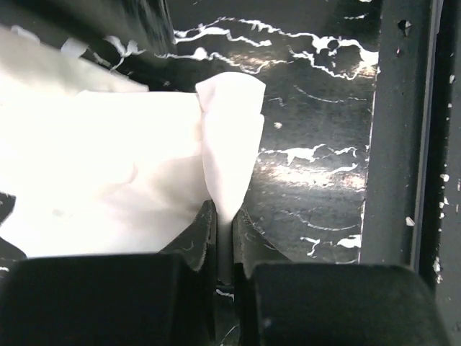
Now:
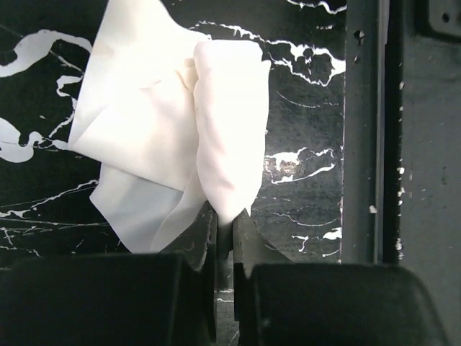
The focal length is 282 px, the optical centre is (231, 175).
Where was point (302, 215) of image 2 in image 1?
[315, 217]
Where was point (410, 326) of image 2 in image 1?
on the gripper
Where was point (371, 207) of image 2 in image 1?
[407, 218]
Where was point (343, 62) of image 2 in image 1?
[376, 53]
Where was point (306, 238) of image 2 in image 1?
[317, 241]
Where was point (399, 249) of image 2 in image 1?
[437, 271]
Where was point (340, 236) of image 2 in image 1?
[359, 244]
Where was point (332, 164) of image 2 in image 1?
[354, 164]
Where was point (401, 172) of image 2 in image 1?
[445, 180]
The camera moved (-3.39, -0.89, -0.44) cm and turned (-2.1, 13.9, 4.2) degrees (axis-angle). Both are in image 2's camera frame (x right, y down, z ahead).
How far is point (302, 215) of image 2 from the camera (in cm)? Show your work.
Match in image 1: (315, 217)
Lens distortion: small
With the camera's turn undone = (315, 217) rotated by (2.1, -13.9, -4.2) degrees = (246, 201)
Disparity in x = 246 − 302 = -56 px
Pixels from centre = 246 − 231 = 15 px
Depth = (focal length × move right − pixels from centre × move ahead) ÷ disparity = (282 × (-3.39) − 15 × (-0.44)) ÷ (-56) = (-955.98 − (-6.6)) ÷ (-56) = -949.38 ÷ (-56) = 17.0 cm
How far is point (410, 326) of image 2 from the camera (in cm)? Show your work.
Match in image 1: it moves with the camera, so can't triangulate
Depth by eye ≈ 3.0 cm
